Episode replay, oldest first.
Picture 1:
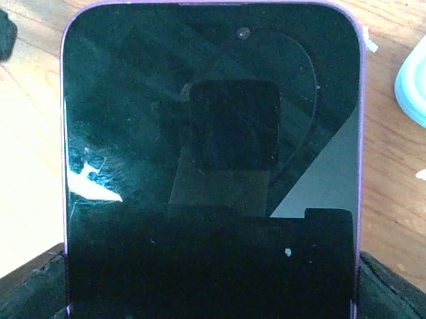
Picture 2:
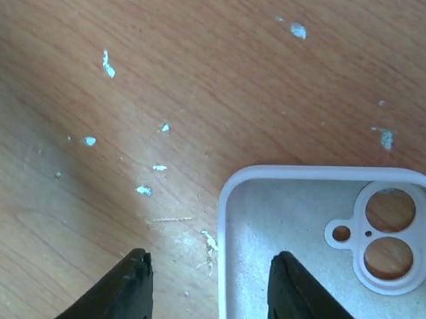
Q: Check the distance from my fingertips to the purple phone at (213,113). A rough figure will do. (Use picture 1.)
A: 4cm.
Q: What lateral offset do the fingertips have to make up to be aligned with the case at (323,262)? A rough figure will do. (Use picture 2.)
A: Right by 4cm.
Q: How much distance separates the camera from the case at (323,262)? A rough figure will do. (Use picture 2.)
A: 13cm.
